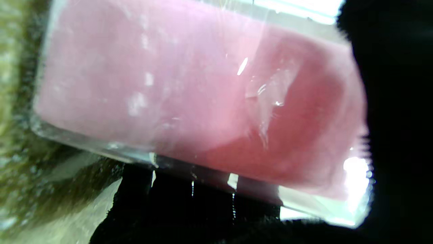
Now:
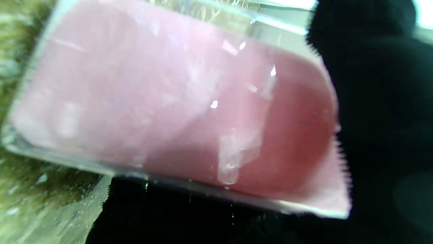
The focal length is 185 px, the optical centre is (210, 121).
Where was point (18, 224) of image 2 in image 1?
out of view
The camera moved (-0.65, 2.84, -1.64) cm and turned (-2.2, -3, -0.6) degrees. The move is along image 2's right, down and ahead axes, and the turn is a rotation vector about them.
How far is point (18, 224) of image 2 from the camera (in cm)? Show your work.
Same point in image 1: out of view, so can't triangulate
Depth by eye ≈ 7.5 cm
